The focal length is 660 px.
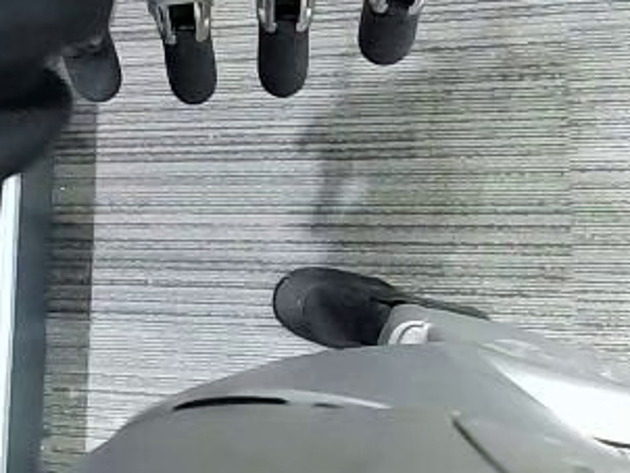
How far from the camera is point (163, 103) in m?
0.566

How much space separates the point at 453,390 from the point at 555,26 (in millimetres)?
423

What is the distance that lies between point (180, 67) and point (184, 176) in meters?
0.394

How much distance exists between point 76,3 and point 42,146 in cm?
1.5

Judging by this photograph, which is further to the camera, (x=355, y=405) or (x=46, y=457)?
(x=46, y=457)

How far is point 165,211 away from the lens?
0.573 metres

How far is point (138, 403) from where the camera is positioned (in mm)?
574

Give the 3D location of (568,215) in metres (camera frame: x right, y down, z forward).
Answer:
(0.193, -0.018, 0.550)

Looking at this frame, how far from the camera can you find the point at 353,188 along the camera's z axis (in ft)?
1.823

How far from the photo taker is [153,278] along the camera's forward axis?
576 mm

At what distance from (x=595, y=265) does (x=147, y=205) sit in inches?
14.36

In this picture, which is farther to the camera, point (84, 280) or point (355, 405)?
point (84, 280)

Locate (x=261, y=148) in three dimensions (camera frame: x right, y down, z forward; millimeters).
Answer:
(-46, -75, 563)

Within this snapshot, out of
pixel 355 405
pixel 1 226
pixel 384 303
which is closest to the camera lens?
pixel 355 405

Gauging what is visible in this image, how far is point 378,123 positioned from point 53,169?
29.1 centimetres

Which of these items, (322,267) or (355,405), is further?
(322,267)

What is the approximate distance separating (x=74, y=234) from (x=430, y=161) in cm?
31.7

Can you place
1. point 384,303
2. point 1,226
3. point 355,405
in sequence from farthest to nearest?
point 384,303 > point 1,226 > point 355,405

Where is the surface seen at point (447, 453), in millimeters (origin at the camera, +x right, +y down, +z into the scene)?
(21, 35, 118)

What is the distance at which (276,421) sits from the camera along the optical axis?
116mm

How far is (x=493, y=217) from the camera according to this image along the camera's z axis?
55.2 centimetres

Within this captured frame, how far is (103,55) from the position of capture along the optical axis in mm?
158

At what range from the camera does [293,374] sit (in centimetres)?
20.1
